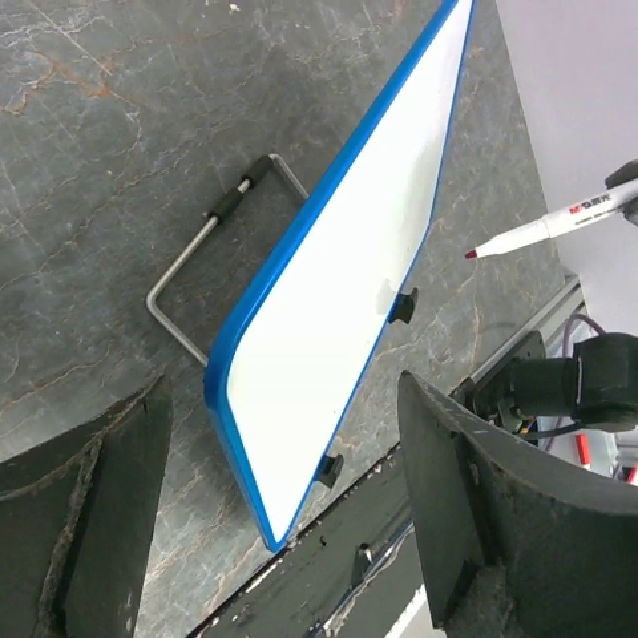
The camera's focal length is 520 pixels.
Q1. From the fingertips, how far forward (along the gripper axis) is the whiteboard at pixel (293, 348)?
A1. Approx. 0.039 metres.

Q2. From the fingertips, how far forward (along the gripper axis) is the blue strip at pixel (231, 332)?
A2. Approx. 0.009 metres.

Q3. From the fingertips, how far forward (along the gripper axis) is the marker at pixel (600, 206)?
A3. Approx. 0.084 metres.

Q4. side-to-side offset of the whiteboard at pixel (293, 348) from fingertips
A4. Right by 0.003 metres.

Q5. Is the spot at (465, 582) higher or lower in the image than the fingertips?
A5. Lower.

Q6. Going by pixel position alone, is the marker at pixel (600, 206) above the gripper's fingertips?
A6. Yes.

